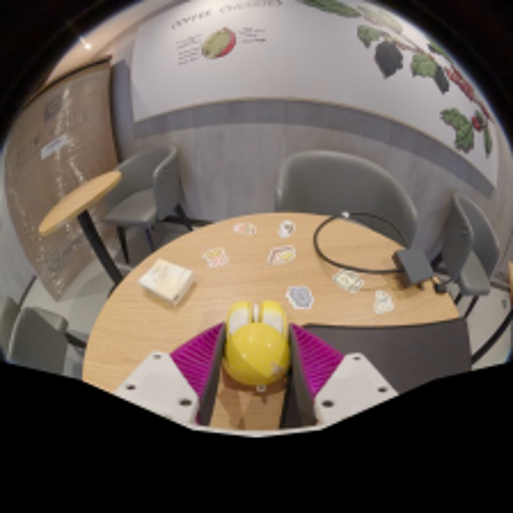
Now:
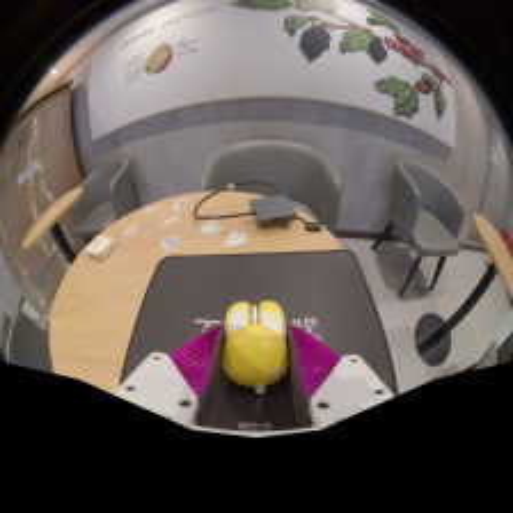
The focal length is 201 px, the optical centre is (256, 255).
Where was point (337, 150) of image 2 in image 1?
[403, 174]
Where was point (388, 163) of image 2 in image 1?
[444, 195]
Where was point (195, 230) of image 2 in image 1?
[330, 280]
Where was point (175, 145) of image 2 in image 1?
[232, 140]
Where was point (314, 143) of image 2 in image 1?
[383, 163]
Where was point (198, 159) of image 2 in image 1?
[257, 159]
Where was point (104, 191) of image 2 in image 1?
[145, 178]
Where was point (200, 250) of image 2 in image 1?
[348, 317]
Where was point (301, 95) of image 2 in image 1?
[375, 110]
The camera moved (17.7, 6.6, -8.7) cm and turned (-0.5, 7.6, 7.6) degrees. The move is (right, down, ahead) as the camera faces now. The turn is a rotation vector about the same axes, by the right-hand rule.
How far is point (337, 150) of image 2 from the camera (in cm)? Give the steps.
In image 1: (403, 174)
Lens distortion: too large to triangulate
Depth by eye ≈ 109.7 cm
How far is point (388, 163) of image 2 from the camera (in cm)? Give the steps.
In image 1: (444, 195)
Lens distortion: too large to triangulate
Depth by eye ≈ 107.9 cm
